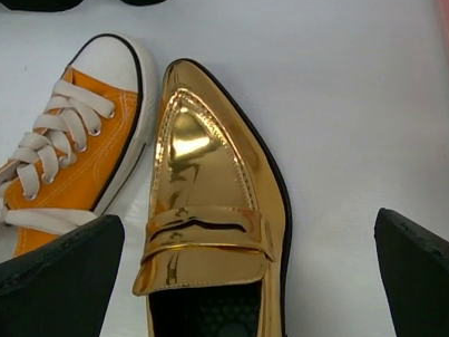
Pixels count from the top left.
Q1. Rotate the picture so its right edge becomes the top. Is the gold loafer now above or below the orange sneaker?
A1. above

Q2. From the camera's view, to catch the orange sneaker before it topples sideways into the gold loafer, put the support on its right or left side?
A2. right

